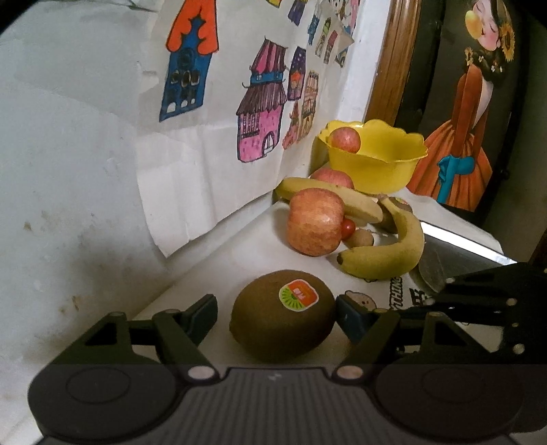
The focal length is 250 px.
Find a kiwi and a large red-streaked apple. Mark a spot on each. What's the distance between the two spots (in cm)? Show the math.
Kiwi: pixel (278, 322), depth ≈ 12.3 cm
Large red-streaked apple: pixel (316, 214), depth ≈ 22.7 cm
Offset across the image ≈ 7.3 cm
Depth offset = 22.7 − 12.3 = 10.4 cm
Total distance = √(offset across the image² + depth offset²) = √(7.3² + 10.4²) = 12.7 cm
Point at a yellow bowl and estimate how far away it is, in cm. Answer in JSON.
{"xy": [384, 163], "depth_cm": 37.3}
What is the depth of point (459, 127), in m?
0.746
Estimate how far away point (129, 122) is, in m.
0.097
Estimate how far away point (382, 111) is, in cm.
54.3
